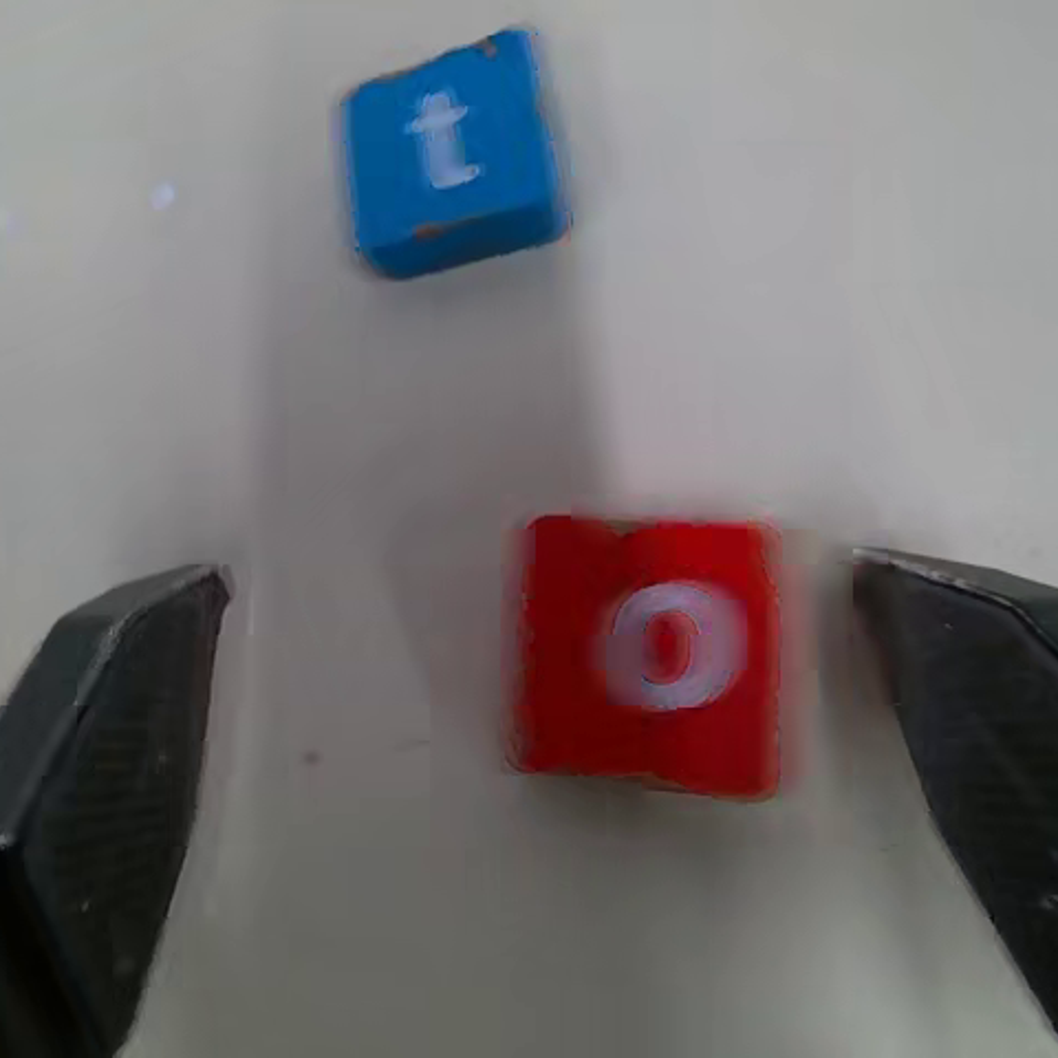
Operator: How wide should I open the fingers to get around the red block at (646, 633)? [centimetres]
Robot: 2.6 centimetres or so.
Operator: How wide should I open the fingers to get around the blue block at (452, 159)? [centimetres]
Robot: 2.8 centimetres or so.
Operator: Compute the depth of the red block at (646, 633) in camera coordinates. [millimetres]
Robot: Looks like 92 millimetres.
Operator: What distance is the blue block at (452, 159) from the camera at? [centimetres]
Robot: That's 11.7 centimetres.
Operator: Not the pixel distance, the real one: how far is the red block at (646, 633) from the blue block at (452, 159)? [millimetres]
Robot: It's about 69 millimetres.
